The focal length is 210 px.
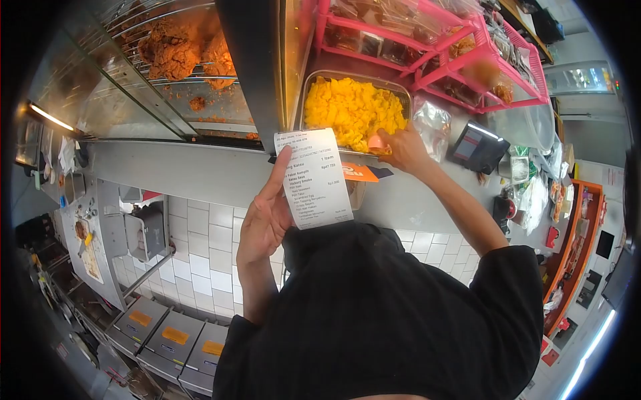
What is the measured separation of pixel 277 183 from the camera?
0.237 meters

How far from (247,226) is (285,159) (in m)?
0.096

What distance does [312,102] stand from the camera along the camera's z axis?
0.469m

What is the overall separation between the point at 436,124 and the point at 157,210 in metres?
1.775

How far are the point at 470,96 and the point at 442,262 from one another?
5.079ft

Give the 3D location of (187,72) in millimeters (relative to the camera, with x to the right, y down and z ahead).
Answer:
(-196, -175, 203)

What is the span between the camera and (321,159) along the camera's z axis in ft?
0.830

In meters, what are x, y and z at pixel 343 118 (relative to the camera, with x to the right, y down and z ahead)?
(0.045, -0.191, 0.486)

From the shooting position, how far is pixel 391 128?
0.514m

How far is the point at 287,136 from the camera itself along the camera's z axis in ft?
0.853

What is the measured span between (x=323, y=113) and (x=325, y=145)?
0.271 metres

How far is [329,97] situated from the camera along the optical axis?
1.582ft

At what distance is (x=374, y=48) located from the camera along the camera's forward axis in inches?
18.96

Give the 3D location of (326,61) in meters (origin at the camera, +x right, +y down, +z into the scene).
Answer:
(0.002, -0.416, 0.540)

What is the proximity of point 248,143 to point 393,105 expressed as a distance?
0.388 metres

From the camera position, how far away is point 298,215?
27.8 cm

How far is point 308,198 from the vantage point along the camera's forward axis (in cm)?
26.6
